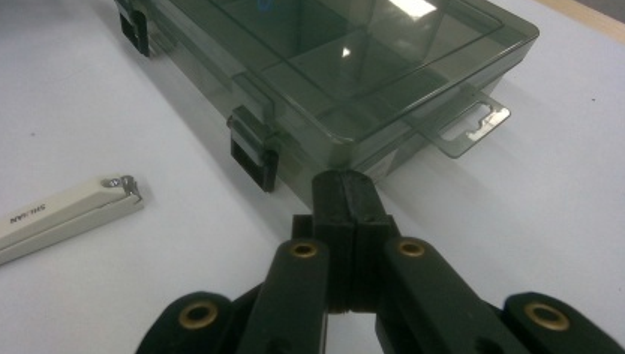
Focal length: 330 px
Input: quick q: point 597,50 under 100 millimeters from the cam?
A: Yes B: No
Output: B
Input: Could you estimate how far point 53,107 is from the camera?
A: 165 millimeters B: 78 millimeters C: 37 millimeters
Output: A
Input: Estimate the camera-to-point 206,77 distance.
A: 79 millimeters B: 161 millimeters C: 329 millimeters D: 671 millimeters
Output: B
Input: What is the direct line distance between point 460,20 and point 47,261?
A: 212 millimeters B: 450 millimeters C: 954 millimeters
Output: A
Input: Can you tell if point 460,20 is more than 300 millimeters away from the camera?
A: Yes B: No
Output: B
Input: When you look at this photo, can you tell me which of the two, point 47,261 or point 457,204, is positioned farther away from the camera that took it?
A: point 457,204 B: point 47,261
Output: A
